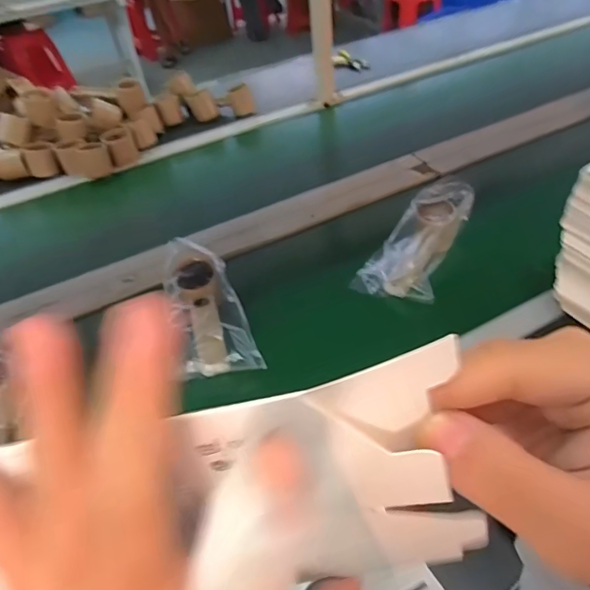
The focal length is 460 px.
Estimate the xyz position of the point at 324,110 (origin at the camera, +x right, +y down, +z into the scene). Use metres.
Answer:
(0.071, -0.433, 1.101)

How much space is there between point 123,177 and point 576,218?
2.973 feet

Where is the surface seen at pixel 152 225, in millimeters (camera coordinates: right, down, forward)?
(-338, -163, 1111)

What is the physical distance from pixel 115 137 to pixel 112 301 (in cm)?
44.5

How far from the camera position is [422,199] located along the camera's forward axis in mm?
656

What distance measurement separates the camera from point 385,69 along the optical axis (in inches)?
68.73

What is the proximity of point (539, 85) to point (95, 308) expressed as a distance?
112.4 cm

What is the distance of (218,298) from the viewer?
584mm

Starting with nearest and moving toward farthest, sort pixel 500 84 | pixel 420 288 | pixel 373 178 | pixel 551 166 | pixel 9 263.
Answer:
pixel 420 288 < pixel 373 178 < pixel 551 166 < pixel 9 263 < pixel 500 84

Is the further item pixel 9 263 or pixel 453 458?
pixel 9 263

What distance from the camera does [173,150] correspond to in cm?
103.3

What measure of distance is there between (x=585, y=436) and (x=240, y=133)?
110.6 cm

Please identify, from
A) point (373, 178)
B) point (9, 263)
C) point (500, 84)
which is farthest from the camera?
point (500, 84)

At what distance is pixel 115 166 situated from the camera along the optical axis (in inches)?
37.05

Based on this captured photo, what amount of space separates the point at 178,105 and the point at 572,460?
1099 millimetres

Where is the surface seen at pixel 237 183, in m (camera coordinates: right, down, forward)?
(-0.142, -0.278, 1.172)

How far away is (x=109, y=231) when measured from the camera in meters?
1.069

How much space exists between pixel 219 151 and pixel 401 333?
0.728 m

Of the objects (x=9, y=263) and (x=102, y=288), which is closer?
(x=102, y=288)

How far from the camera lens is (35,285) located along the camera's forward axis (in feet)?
3.475

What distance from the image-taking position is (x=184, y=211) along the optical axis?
1139mm

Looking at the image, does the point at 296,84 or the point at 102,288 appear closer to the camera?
the point at 102,288

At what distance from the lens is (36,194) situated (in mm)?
993
